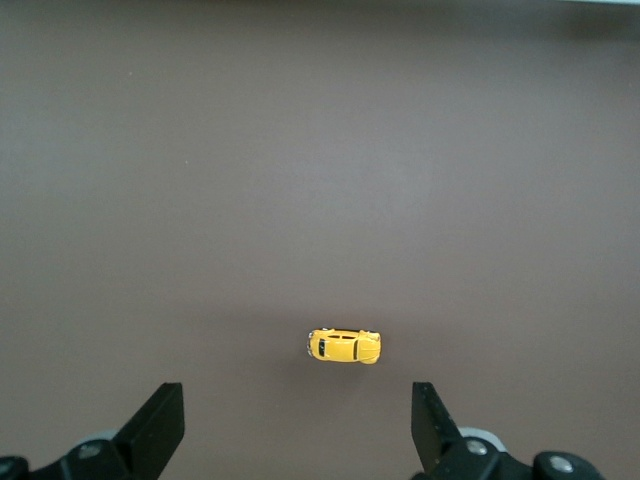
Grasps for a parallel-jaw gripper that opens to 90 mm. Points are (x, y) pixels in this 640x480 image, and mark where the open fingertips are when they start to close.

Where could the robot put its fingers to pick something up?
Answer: [[342, 363], [345, 323]]

